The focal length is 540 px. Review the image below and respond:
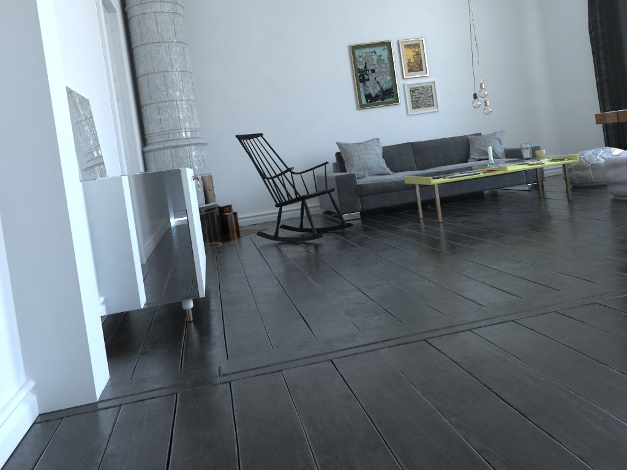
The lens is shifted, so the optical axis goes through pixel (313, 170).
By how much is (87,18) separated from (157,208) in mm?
1938

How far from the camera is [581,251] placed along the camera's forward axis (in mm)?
2887

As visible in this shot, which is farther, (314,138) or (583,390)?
(314,138)

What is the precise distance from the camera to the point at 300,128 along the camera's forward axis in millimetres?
6638

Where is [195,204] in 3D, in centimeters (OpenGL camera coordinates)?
(-67, -19, -303)

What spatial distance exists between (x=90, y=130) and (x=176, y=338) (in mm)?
1439

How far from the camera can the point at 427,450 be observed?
1221 millimetres

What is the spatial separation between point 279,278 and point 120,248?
1.09m

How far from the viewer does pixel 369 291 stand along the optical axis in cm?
266

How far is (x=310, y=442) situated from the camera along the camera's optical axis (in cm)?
132

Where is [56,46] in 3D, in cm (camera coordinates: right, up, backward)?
(-91, 44, -190)

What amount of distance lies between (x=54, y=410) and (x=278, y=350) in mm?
757

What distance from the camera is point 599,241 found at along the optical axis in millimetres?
3047

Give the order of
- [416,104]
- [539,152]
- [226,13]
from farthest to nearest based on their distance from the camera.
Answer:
[416,104] → [226,13] → [539,152]

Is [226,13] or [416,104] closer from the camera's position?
[226,13]

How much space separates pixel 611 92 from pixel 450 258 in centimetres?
414

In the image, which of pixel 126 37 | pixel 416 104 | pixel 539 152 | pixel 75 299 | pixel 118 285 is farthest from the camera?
pixel 416 104

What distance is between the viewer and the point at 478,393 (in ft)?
4.77

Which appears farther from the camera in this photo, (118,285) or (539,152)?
(539,152)

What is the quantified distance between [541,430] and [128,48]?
227 inches

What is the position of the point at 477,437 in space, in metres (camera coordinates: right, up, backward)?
(0.38, -0.62, -1.24)

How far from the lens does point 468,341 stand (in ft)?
6.01

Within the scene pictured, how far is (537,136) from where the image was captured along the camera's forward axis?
23.8 feet
